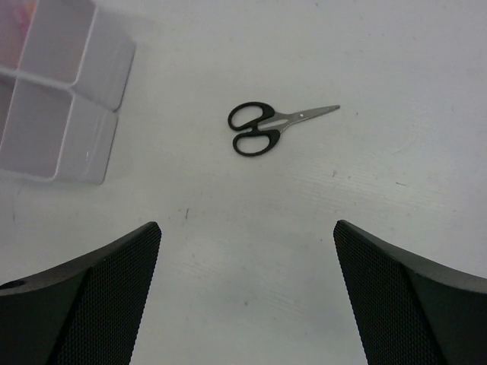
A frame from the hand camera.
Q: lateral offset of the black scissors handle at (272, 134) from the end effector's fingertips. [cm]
right 2.5
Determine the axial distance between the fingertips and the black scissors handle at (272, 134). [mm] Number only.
161
